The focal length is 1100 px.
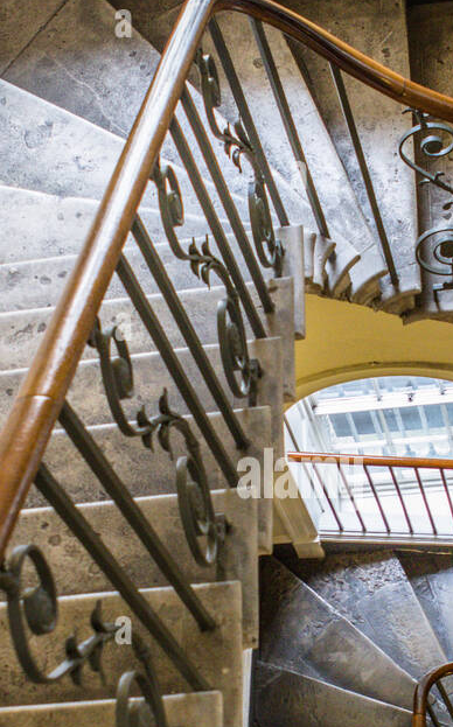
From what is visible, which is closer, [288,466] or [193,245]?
[193,245]

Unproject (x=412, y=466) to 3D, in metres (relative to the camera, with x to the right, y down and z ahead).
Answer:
(1.20, 0.66, 7.03)

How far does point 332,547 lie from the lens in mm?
7139

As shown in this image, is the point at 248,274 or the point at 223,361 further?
the point at 248,274

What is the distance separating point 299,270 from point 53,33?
2200mm

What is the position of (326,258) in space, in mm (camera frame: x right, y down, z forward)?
(352, -360, 3950)

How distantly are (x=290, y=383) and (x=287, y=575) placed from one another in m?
3.93

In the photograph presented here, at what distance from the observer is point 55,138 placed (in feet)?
15.3

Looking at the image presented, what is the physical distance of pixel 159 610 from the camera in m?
2.43

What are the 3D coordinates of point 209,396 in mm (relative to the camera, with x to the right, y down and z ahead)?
(-45, 92, 3012)

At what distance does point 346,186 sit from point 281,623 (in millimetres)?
3191

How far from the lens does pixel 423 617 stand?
653cm

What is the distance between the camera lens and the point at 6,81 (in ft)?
16.6

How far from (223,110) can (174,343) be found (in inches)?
72.6

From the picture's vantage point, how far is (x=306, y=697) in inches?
233

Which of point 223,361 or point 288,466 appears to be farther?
point 288,466

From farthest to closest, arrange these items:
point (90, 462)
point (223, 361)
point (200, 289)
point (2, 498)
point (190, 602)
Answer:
point (200, 289) > point (223, 361) > point (190, 602) > point (90, 462) > point (2, 498)

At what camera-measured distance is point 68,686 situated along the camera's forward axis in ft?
7.95

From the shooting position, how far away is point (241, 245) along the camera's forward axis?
10.2 ft

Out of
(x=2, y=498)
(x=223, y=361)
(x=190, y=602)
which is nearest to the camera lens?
(x=2, y=498)

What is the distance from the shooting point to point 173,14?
5.24 meters

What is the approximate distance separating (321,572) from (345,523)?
2.93ft

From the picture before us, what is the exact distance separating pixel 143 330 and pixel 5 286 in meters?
0.78
